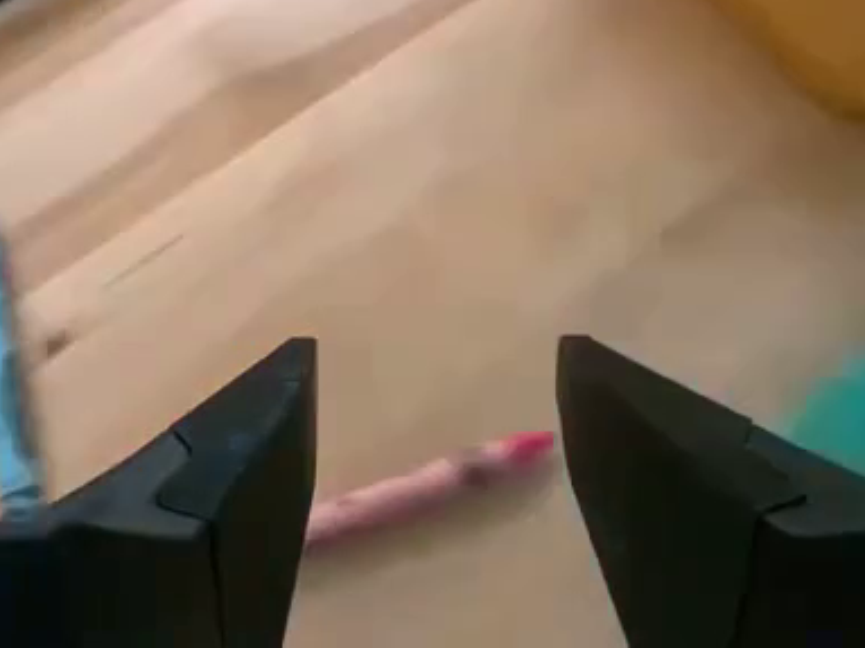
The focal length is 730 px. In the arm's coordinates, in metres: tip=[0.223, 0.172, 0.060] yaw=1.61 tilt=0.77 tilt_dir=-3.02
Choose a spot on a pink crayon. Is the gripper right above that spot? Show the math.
Pink crayon: pixel (430, 479)
Going straight down, the gripper lands at: (445, 449)
Offset right in the image ≈ -0.004 m
Offset up in the image ≈ -0.008 m
Image right, in the arm's axes = (cos(yaw), sin(yaw)) = (cos(1.61), sin(1.61)) = (-0.039, 0.999)
Image up, in the arm's axes = (-sin(yaw), cos(yaw)) = (-0.999, -0.039)
Move = offset right * image right + offset up * image up = -0.004 * (-0.039, 0.999) + (-0.008) * (-0.999, -0.039) = (0.008, -0.004) m
New position = tip + move = (0.223, 0.172) + (0.008, -0.004) = (0.231, 0.168) m
Length of the move = sqrt(0.008^2 + (-0.004)^2) = 0.009 m
Lined up (within 0.02 m)? 0.009 < 0.02, so yes
